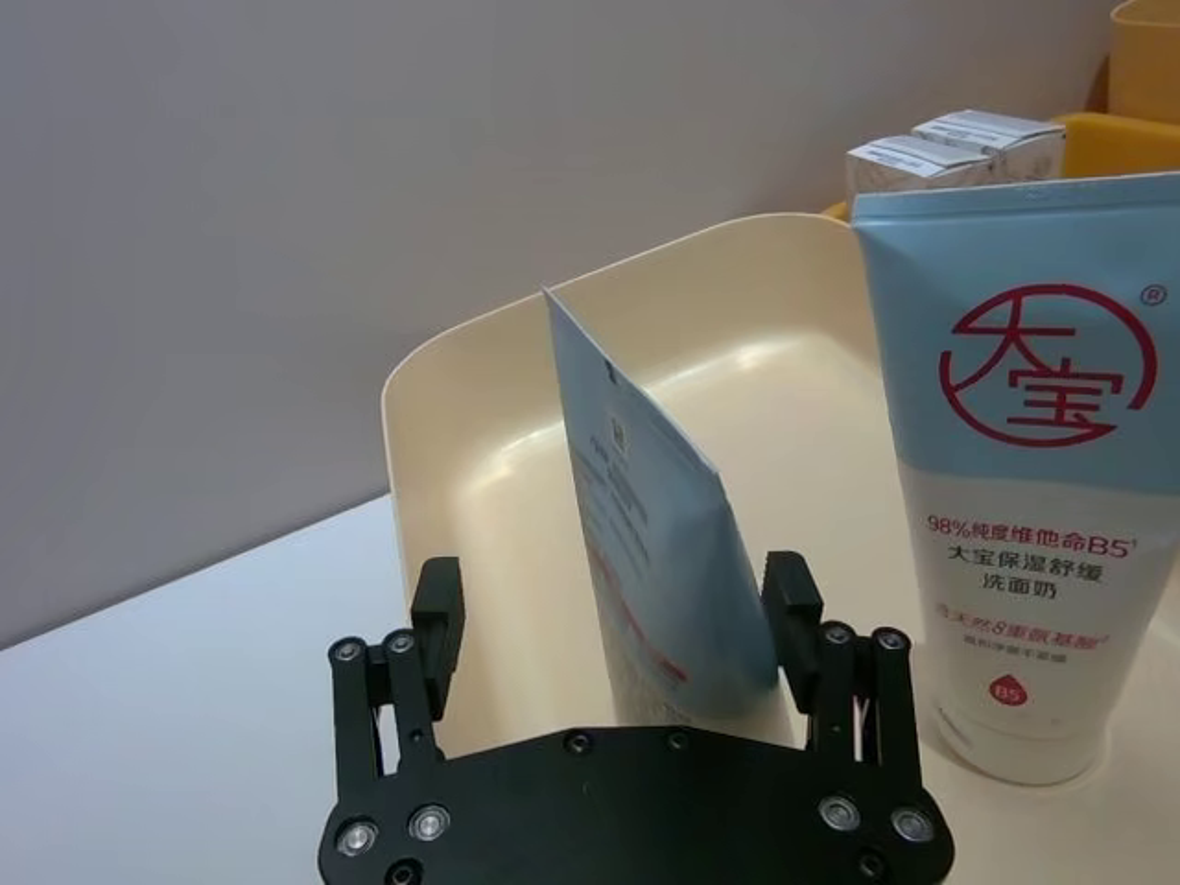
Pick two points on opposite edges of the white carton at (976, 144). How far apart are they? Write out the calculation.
True size ≈ 6.6 cm
Endpoints: (916, 135), (1062, 158)
Size in the image = √((1062 - 916)² + (158 - 135)²) = 148 px
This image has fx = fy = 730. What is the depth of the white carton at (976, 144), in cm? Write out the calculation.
Depth = focal length · true size / size in the image = 730 · 6.6 / 148 = 32.6 cm
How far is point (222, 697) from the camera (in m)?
0.334
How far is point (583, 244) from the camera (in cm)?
38.8
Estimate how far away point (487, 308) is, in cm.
39.2
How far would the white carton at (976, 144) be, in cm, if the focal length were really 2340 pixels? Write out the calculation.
Depth = focal length · true size / size in the image = 2340 · 6.6 / 148 = 104.4 cm
